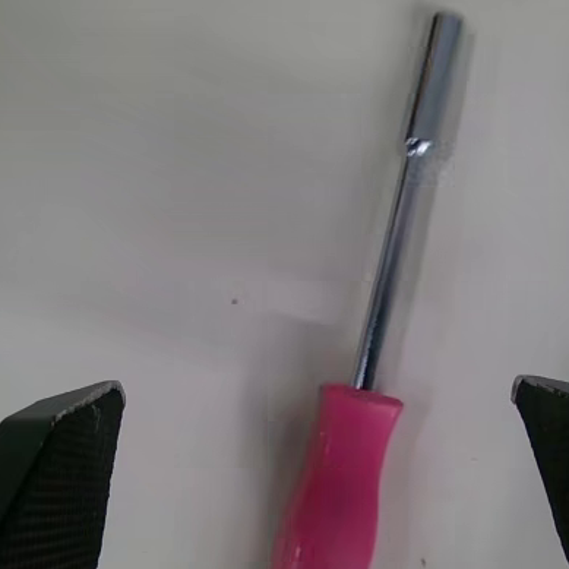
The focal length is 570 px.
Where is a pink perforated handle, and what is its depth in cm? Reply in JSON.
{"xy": [323, 544], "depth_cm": 11.5}
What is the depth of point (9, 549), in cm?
6.0
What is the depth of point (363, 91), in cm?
12.5
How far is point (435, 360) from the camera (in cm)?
12.5
